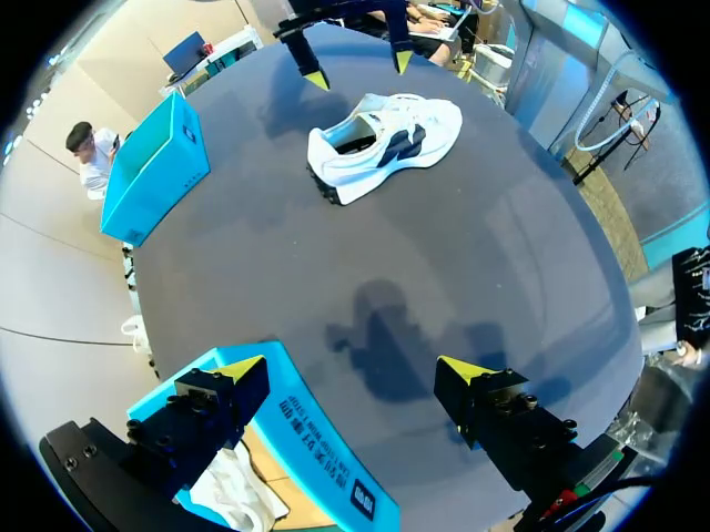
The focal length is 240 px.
Question: Next, the distance between the shoe at (383, 143) and the point at (251, 106). [cm] A rough figure will do.
Answer: 45cm.

Question: Next, the distance between the point at (396, 340) and the point at (256, 109). [cm] A rough figure will do.
Answer: 61cm.

Question: Next, the distance between the point at (246, 308) and the point at (318, 420). [cm] A rough figure will do.
Answer: 20cm.

Question: Next, the distance between the point at (517, 131) and the point at (545, 303). [cm] A rough figure will do.
Answer: 36cm.

